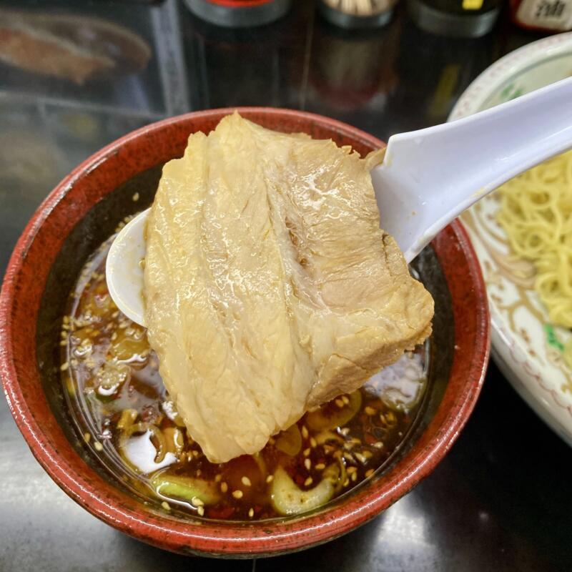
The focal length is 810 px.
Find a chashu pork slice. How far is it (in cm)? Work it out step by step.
Location: (270, 282)
Endpoints: (262, 447), (279, 133)
Apparent span = sqrt((279 - 262)^2 + (447 - 133)^2) = 314 px
True span: about 8.3 cm
Distance = focal length * true span / apparent span = 810 * 8.3 / 314 = 21.4 cm
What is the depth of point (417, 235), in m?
0.235
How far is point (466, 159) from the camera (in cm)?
23.4
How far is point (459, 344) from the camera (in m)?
0.242
